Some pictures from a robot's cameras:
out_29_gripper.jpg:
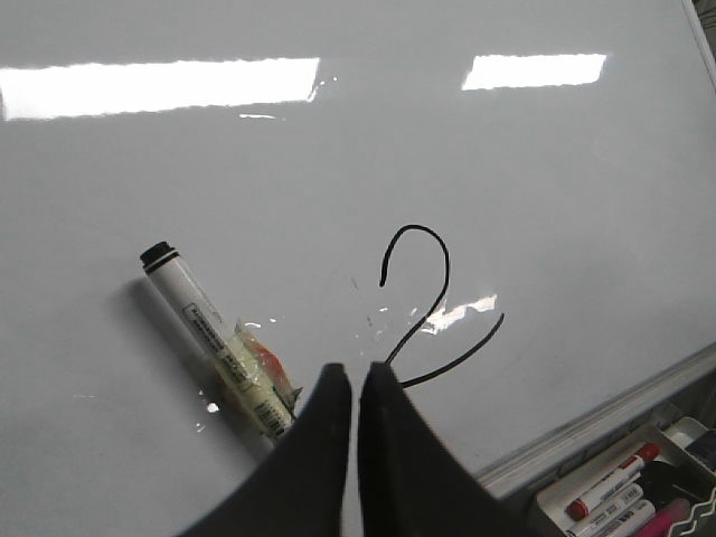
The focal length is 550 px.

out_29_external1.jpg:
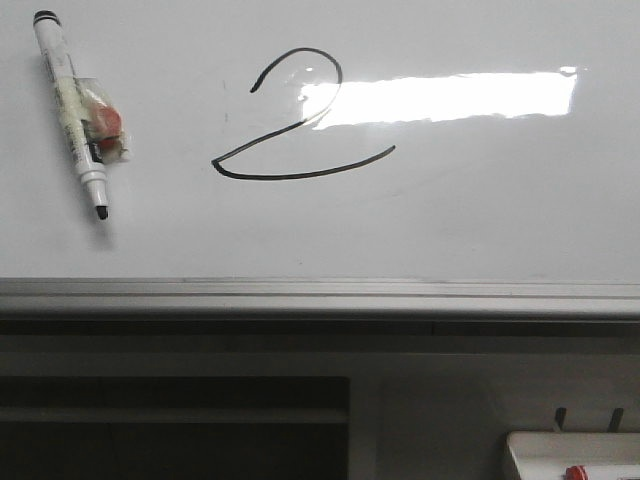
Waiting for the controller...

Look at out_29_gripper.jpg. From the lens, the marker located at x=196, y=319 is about 9.4 inches away.
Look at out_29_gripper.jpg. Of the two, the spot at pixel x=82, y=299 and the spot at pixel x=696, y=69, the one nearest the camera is the spot at pixel x=82, y=299.
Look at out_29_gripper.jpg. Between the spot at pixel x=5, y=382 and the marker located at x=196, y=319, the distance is 2.8 inches.
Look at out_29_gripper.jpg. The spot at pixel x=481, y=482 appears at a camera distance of 12.1 inches.
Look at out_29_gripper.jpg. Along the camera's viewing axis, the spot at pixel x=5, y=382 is 8.1 inches out.
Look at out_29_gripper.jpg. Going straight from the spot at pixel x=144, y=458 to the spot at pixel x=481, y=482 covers 7.1 inches.
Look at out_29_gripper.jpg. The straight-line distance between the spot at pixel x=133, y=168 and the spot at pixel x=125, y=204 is 0.7 inches.
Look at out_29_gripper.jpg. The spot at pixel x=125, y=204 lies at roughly 9.5 inches from the camera.
